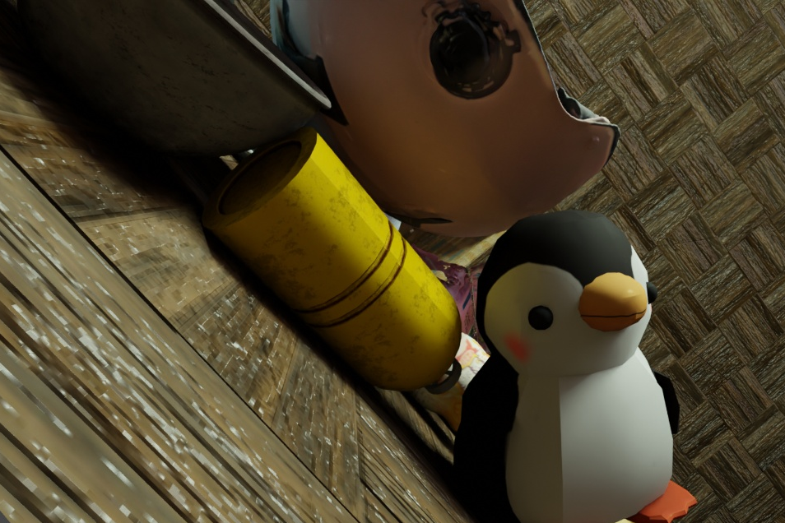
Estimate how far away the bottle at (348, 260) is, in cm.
40.2
